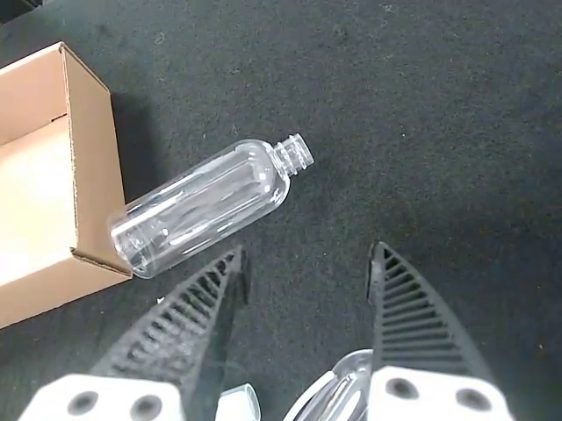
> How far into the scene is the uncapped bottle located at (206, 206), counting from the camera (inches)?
8.0 in.
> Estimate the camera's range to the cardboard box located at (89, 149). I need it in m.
0.232 m.
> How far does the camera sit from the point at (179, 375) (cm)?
8.4 cm.
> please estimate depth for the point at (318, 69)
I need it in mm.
262 mm.
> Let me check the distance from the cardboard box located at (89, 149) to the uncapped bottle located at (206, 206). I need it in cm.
8.5 cm.
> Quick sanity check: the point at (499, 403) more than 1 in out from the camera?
Yep.
